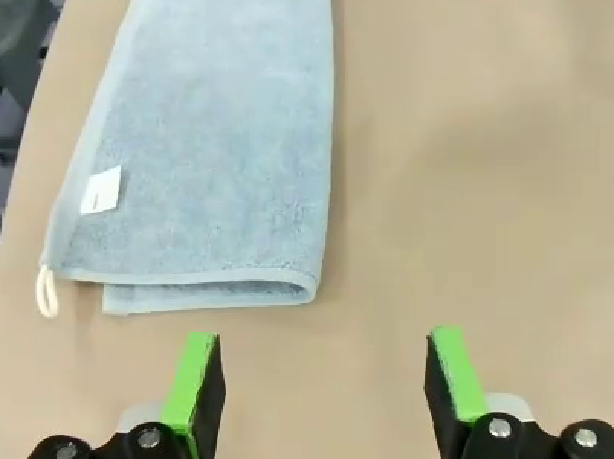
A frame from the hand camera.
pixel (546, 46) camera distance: 0.412 m
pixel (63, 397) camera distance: 0.315 m
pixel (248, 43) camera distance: 0.425 m
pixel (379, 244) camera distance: 0.347 m
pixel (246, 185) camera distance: 0.368 m
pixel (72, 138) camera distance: 0.402 m
